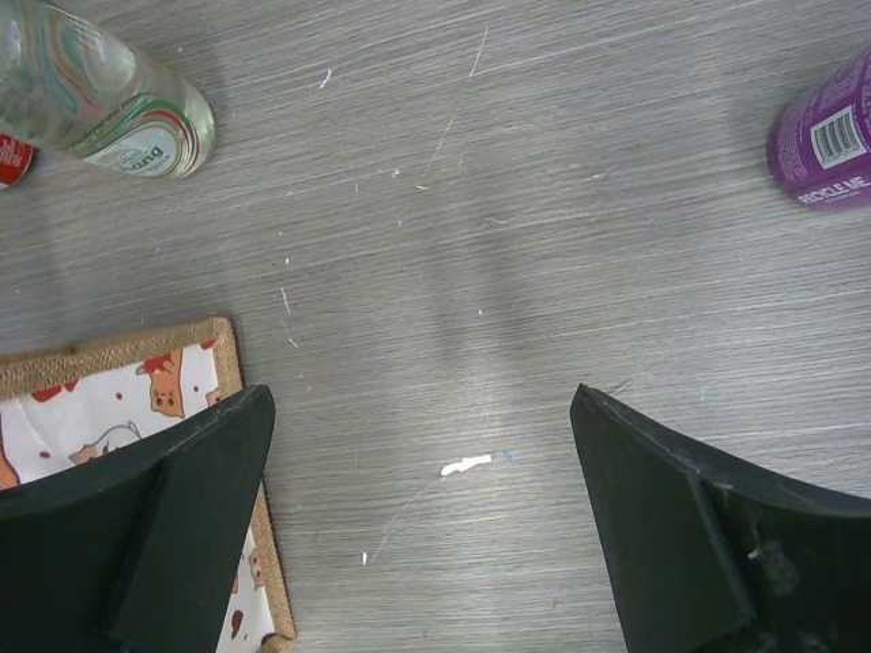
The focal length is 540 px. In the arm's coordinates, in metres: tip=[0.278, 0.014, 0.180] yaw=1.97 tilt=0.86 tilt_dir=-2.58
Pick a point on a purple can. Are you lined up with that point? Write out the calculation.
Purple can: pixel (829, 129)
Where the gripper would land if lowered vertically: (481, 354)
Offset right in the picture ~ 0.150 m
Offset up in the picture ~ 0.097 m
Picture right, in the arm's axes = (cos(yaw), sin(yaw)) = (cos(1.97), sin(1.97)) = (-0.389, 0.921)
Picture up, in the arm's axes = (-sin(yaw), cos(yaw)) = (-0.921, -0.389)
Move = offset right * picture right + offset up * picture up = 0.150 * (-0.389, 0.921) + 0.097 * (-0.921, -0.389) = (-0.148, 0.100) m
New position = tip + move = (0.278, 0.014) + (-0.148, 0.100) = (0.130, 0.114) m
Distance to move = sqrt((-0.148)**2 + 0.100**2) = 0.179 m
Lined up (within 0.02 m)? 0.179 >= 0.02, so no
